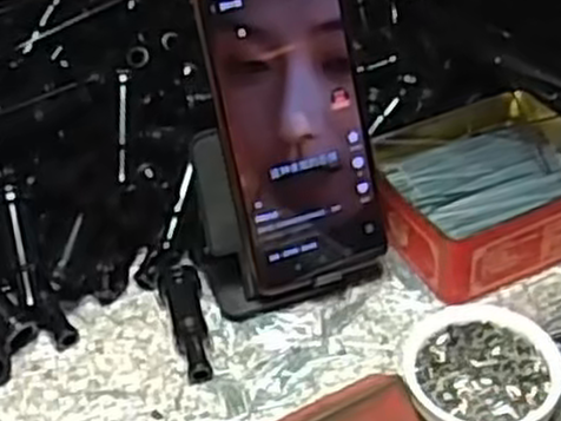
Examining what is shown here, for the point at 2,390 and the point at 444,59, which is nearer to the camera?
the point at 2,390

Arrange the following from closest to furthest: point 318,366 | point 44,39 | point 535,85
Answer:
point 318,366 < point 535,85 < point 44,39

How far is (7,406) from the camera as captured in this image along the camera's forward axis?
48.1 centimetres

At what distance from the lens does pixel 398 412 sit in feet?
1.462

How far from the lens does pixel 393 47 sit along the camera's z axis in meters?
0.654

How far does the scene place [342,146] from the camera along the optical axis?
497mm

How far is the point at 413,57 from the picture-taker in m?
0.626

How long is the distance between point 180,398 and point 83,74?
211 millimetres

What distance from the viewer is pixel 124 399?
48.1 cm

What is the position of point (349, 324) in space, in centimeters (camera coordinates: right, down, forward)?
(3.7, 6.2, 51.1)

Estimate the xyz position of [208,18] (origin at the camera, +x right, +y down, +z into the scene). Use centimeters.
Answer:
(-3.6, -9.5, 45.7)

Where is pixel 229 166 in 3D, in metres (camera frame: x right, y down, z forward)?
(-0.027, -0.023, 0.483)

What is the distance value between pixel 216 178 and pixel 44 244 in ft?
0.376

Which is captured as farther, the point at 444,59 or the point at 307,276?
the point at 444,59

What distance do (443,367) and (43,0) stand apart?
35.0 cm

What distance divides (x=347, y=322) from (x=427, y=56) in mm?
203

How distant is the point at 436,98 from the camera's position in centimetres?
57.6

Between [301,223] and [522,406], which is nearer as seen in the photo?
[522,406]

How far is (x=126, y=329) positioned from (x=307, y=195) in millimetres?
125

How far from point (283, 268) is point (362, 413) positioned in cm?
9.6

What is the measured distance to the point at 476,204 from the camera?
53.2cm

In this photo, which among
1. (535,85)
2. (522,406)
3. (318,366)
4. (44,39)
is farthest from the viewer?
(44,39)

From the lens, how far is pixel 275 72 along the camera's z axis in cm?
47.7
